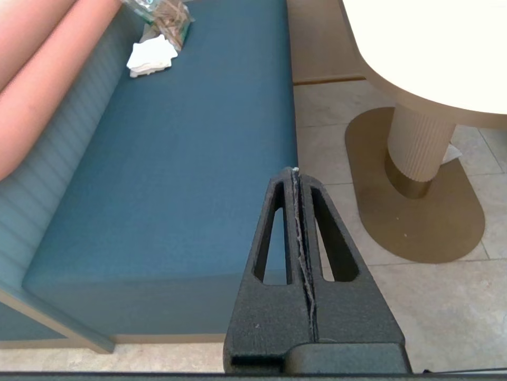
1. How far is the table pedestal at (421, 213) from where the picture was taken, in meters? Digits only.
1.134
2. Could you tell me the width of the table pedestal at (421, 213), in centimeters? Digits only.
40.2
